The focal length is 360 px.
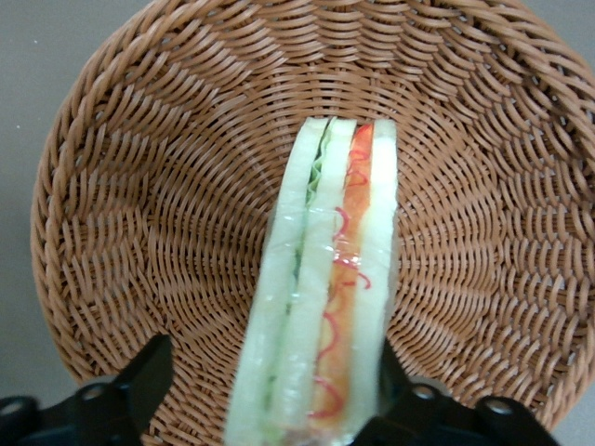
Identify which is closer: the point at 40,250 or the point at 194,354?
the point at 40,250

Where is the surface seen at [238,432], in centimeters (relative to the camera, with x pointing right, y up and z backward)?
(-2.0, -6.7, -11.7)

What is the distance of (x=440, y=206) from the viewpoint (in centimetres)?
20.5

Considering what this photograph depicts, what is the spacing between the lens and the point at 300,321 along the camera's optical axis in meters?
0.127

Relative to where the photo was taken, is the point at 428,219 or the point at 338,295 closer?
the point at 338,295

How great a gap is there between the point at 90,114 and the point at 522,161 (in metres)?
0.213

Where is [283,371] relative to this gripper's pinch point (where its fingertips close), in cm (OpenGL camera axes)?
(0.6, 0.4, 4.3)

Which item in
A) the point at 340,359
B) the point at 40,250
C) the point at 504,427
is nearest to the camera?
the point at 504,427

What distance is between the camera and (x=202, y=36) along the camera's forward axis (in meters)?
0.163

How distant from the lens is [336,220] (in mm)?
146

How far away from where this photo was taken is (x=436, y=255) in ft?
0.692

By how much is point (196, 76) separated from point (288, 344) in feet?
0.452

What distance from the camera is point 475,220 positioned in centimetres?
20.5

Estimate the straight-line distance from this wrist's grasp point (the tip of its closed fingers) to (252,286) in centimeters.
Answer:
6.1

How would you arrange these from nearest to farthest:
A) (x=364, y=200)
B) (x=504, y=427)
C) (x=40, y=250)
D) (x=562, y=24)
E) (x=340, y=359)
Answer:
(x=504, y=427)
(x=340, y=359)
(x=364, y=200)
(x=40, y=250)
(x=562, y=24)

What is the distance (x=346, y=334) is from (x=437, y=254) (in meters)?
0.108

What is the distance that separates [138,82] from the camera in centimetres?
16.8

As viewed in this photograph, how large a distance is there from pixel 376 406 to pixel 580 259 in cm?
13.5

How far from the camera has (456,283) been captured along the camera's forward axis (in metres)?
0.215

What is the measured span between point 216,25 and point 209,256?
124 millimetres

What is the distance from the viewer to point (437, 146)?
199 mm

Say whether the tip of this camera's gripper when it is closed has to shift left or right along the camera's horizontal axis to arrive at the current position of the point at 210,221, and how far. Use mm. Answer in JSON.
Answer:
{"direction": "left", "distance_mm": 40}

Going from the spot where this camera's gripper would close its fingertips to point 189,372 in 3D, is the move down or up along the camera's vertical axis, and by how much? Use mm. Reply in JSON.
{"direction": "down", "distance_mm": 40}

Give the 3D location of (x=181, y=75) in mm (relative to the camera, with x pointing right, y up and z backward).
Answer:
(-58, 75, -176)

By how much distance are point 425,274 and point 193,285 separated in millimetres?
141

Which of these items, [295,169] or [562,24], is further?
[562,24]

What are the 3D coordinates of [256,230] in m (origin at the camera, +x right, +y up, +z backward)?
(-0.026, -0.002, -0.213)
